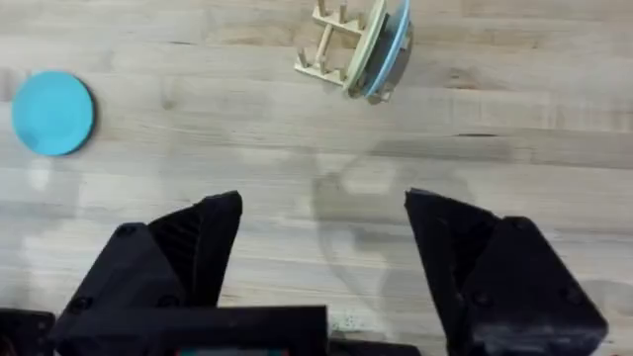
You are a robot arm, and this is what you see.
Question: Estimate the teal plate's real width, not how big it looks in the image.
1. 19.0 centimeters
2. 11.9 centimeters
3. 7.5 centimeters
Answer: 2. 11.9 centimeters

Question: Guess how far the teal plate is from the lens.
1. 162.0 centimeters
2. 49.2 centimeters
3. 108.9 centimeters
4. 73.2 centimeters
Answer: 2. 49.2 centimeters

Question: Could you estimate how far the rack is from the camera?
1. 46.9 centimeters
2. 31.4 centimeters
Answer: 1. 46.9 centimeters

